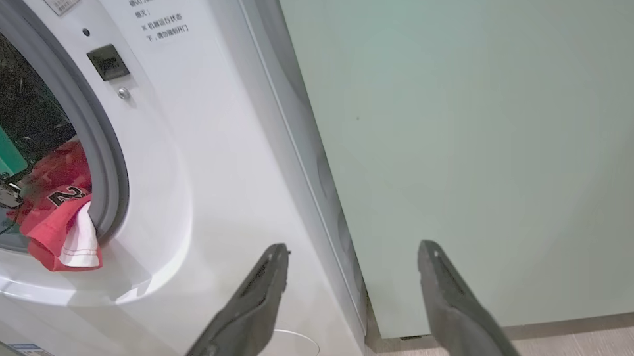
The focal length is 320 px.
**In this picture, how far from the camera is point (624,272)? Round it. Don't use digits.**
thirty-one centimetres

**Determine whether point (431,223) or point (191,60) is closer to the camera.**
point (191,60)

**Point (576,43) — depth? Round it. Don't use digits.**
twenty centimetres

